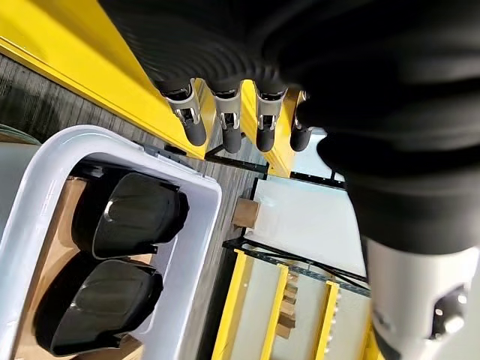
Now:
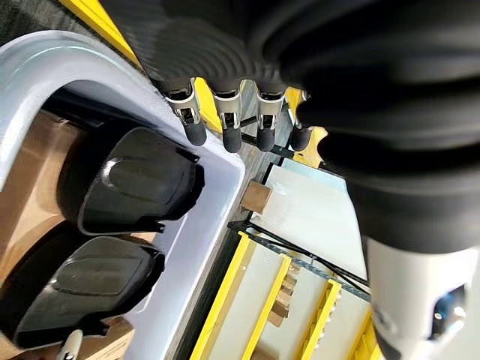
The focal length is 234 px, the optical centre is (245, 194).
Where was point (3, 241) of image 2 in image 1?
[37, 271]
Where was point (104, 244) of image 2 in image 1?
[111, 268]
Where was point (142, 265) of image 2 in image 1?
[143, 287]
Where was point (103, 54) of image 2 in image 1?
[103, 134]
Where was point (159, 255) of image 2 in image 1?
[156, 275]
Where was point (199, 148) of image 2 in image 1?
[178, 179]
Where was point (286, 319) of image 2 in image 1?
[293, 330]
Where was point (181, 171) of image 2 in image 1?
[167, 200]
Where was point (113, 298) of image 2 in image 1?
[122, 317]
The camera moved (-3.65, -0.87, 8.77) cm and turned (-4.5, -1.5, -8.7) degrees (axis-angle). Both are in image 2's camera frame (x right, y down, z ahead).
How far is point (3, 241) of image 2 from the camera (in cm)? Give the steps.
In image 1: (37, 271)
Lens distortion: small
Corrected for the turn = (37, 271) rotated by (4.5, 1.5, 8.7) degrees = (44, 219)
Disparity in x = 44 − 3 = 41 px
Pixels from centre = 44 − 245 = -201 px
Depth = (focal length × move right − pixels from centre × move ahead) ÷ disparity = (234 × (-3.65) − (-201) × 8.77) ÷ 41 = (-854.1 − (-1762.77)) ÷ 41 = 908.67 ÷ 41 = 22.2 cm
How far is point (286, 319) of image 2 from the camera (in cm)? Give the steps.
In image 1: (293, 330)
Lens distortion: small
Corrected for the turn = (293, 330) rotated by (4.5, 1.5, 8.7) degrees = (278, 313)
Disparity in x = 278 − 286 = -8 px, too small to triangulate
Estimated depth ≈ 157.8 cm
